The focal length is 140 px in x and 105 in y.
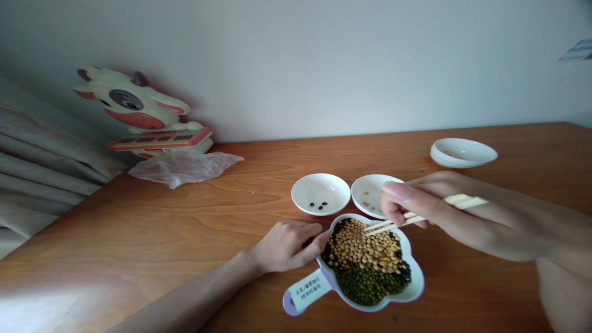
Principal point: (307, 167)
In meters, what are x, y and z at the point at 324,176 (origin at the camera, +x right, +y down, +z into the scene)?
(0.037, 0.027, 0.317)

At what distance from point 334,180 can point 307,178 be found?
6.0 cm

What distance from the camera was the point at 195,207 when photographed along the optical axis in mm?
343

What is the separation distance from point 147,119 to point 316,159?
516 mm

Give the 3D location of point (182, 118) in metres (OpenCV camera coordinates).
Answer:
(-0.390, -0.203, 0.447)

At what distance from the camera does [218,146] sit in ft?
1.790

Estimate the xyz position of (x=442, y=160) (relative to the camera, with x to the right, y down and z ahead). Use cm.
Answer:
(33.8, -2.2, 35.7)

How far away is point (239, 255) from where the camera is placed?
230mm

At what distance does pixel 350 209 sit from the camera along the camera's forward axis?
0.919 feet

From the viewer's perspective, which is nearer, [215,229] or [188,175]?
[215,229]

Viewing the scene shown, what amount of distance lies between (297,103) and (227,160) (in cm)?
92.8

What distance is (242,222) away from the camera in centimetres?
30.5

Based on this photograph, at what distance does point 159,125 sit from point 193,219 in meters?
0.383

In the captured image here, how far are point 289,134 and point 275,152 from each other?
731 mm

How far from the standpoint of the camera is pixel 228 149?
1.721ft

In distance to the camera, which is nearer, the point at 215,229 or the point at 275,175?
the point at 215,229

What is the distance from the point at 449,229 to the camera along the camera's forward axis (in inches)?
3.79

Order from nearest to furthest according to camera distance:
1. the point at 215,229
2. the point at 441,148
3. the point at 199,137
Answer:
1. the point at 215,229
2. the point at 441,148
3. the point at 199,137

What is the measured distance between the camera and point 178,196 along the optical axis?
38.0 centimetres

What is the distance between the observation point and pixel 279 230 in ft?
0.785

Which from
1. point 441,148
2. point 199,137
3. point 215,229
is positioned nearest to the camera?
point 215,229

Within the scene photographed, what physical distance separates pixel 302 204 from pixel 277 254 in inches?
4.94
